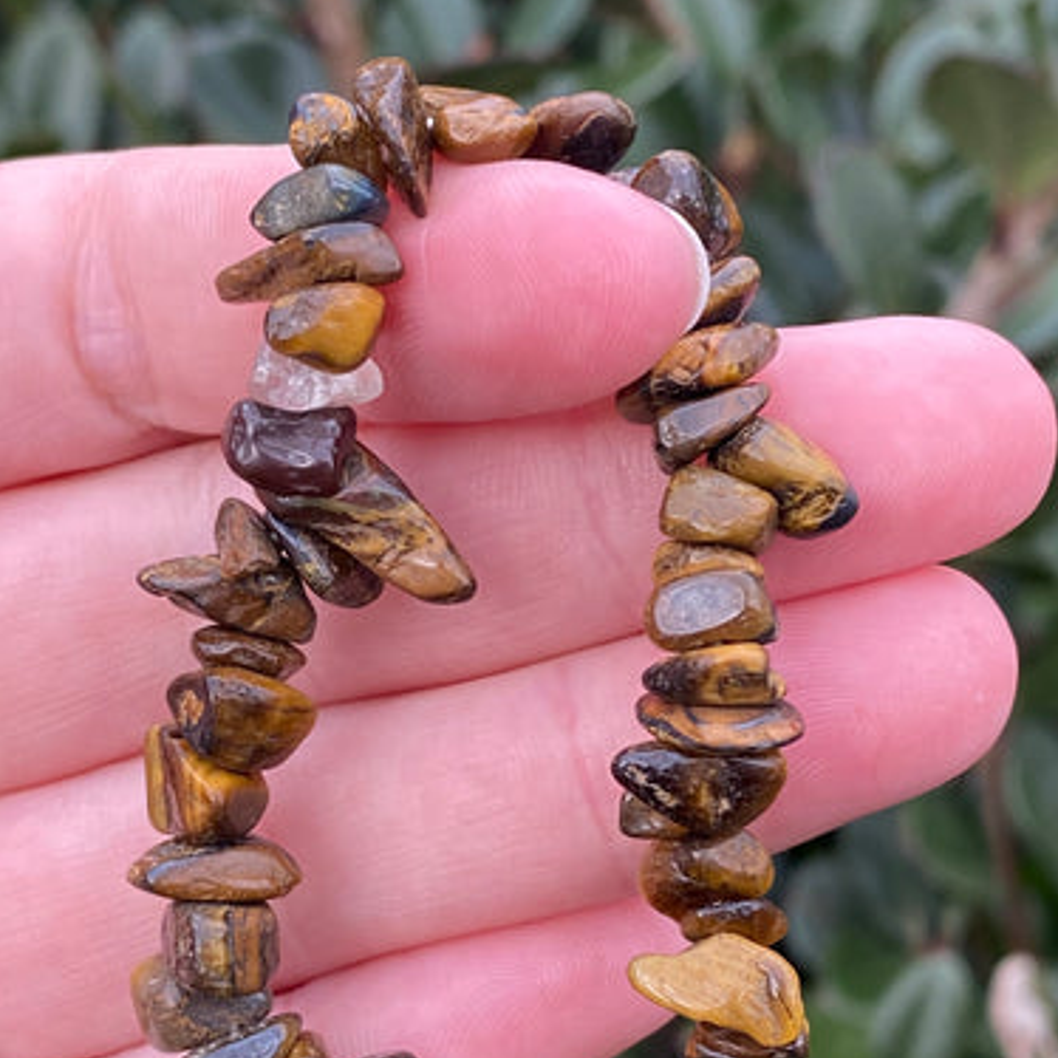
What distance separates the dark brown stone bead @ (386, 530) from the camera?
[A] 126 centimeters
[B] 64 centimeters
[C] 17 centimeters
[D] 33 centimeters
[C] 17 centimeters
